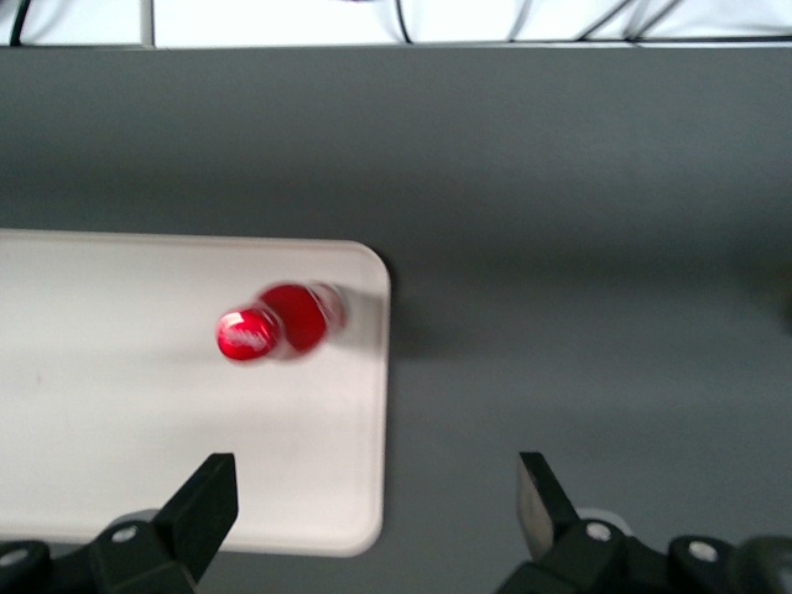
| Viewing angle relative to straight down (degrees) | 2° |
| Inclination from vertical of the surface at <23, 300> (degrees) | 89° |
